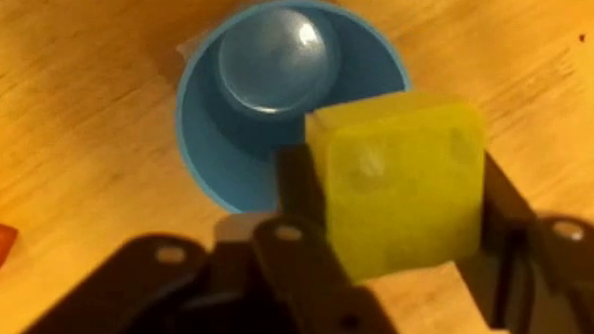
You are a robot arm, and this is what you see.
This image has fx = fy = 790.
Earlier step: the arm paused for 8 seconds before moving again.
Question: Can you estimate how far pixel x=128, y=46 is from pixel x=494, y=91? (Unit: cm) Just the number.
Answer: 17.0

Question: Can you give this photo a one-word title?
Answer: Hovering

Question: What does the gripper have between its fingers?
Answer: a yellow block

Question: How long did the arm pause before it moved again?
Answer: The arm paused for 8 seconds.

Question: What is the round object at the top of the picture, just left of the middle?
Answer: It is a blue cup, seen from above.

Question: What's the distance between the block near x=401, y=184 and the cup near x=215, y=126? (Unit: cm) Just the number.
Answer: 19.4

